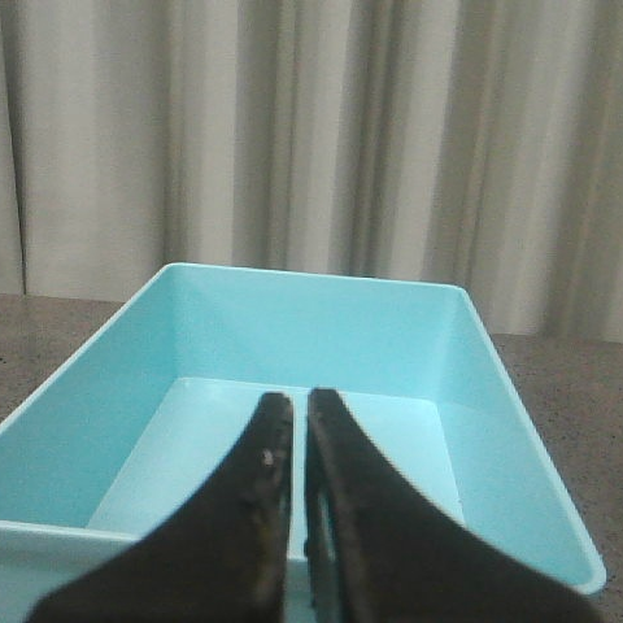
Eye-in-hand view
> How far the fingers are from the blue box at pixel x=103, y=453?
29.7cm
